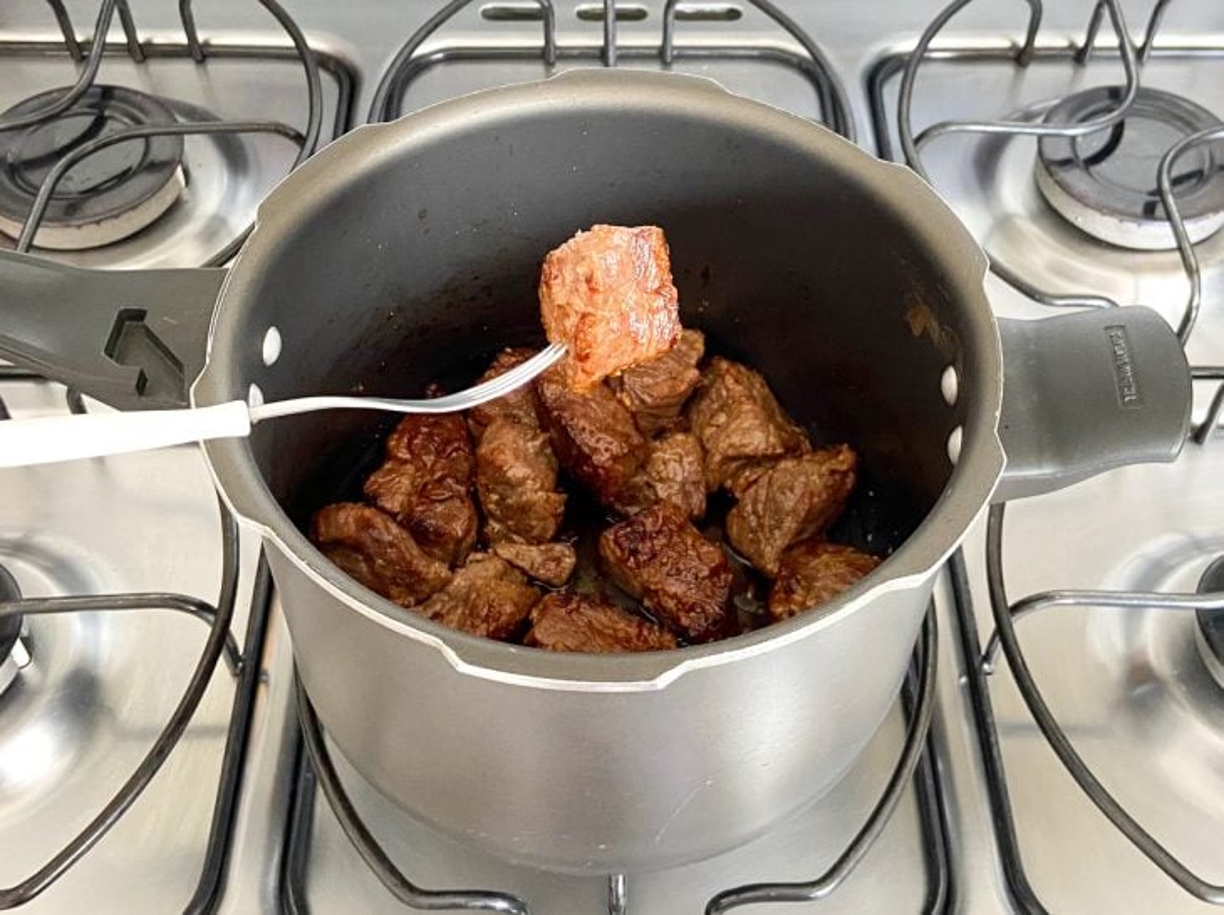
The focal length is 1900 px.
- What's the distance from my viewpoint to the pot side handle at (1089, 398), in mm?
- In camera coordinates, the pot side handle at (1089, 398) has a depth of 526 mm.
- Does the pot side handle at (1089, 398) measure less than 100 mm from side to side?
- Yep
